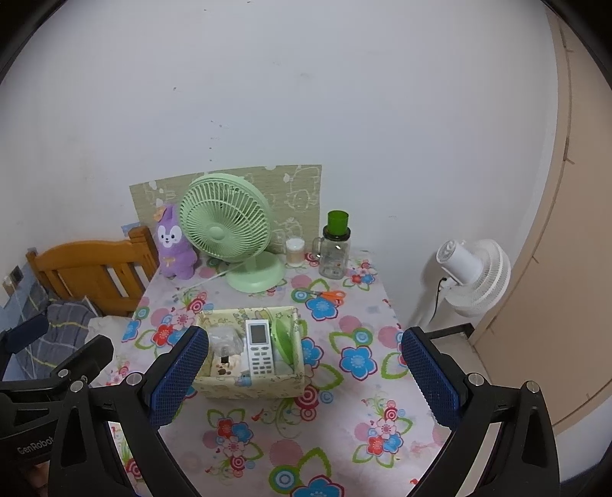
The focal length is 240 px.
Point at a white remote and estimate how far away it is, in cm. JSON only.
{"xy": [258, 328], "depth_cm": 41.8}
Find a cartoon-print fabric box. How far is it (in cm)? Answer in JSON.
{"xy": [279, 385], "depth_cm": 34.4}
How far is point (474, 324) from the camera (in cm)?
120.1
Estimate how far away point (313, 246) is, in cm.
76.5
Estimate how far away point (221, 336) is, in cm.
40.5
